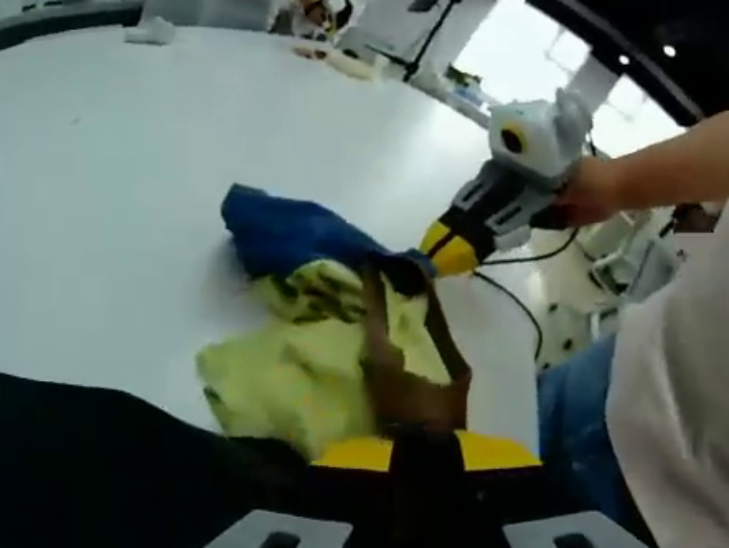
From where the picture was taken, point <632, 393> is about 17.6 cm away.
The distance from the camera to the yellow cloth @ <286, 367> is 19.1 cm.
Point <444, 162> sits 73.4 cm from the camera.
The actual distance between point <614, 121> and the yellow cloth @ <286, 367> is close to 601.1 cm.
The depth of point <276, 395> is 17.8 cm.
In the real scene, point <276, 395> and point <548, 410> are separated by 24.1 cm, point to point.
